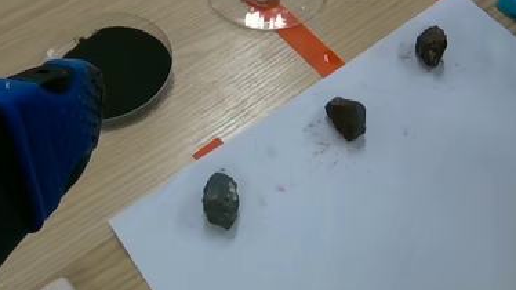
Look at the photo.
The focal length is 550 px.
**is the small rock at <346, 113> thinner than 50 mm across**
yes

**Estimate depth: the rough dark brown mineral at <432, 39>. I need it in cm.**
about 36.0 cm

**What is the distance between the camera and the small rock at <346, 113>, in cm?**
about 32.8 cm

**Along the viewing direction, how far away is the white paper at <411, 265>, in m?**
about 0.290 m

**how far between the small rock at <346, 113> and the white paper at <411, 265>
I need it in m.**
about 0.093 m

